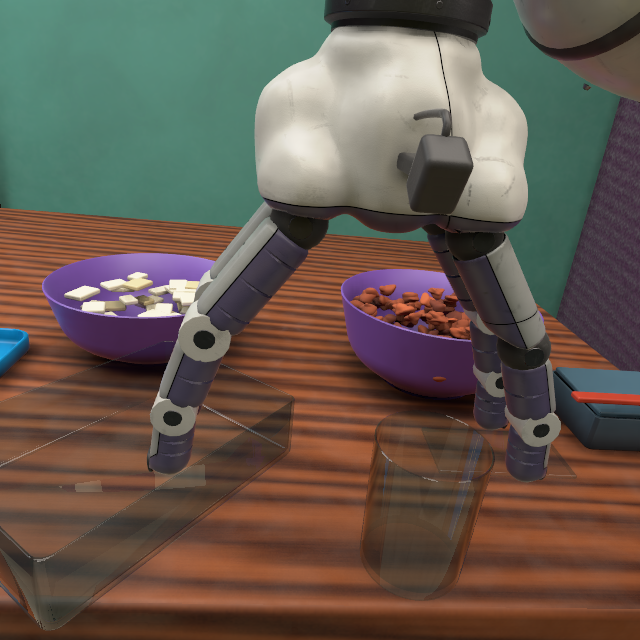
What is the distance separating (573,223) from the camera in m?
2.118

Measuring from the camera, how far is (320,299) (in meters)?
1.110

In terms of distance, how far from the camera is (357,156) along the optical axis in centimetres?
24.5

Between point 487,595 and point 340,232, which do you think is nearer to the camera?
point 487,595

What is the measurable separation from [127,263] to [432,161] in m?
0.821

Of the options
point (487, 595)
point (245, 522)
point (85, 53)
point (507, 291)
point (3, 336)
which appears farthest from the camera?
point (85, 53)

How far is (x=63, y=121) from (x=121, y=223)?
0.606 metres

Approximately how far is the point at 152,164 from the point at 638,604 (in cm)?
192.1

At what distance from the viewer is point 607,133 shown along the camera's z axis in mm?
1986

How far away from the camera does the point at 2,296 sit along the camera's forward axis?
962 millimetres

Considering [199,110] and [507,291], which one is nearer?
[507,291]

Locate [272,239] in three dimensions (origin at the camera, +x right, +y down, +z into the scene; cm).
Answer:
(-2.4, -4.1, 26.0)

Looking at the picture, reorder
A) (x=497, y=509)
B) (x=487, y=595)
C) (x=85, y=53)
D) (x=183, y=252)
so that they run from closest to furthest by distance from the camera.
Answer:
(x=487, y=595) → (x=497, y=509) → (x=183, y=252) → (x=85, y=53)

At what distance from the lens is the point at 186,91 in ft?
6.039

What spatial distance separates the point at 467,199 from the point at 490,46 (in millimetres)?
1914

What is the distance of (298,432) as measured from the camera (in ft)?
2.138

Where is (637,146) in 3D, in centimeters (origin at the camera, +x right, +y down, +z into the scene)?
(112.7, -61.6, 182.8)

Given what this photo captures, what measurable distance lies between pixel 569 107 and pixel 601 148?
216 millimetres

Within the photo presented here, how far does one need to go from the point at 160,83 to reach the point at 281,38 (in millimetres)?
455

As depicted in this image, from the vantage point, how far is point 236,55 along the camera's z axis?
1806mm

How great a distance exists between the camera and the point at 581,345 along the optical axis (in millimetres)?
1009

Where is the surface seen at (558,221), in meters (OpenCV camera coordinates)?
(0.978, -0.404, 2.110)
